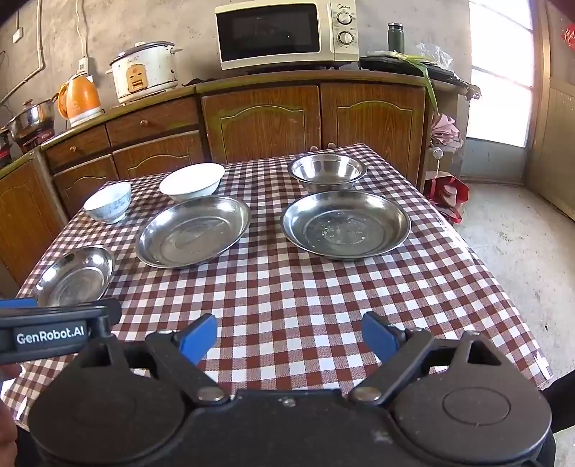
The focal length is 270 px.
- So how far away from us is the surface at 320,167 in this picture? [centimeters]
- 61.0 cm
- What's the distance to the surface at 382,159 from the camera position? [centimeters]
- 69.5 cm
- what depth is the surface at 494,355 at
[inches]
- 2.5 in
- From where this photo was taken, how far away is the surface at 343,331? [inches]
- 11.7 in
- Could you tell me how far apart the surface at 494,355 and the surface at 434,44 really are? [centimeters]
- 161.2 cm
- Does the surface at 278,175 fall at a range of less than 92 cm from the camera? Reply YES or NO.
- YES
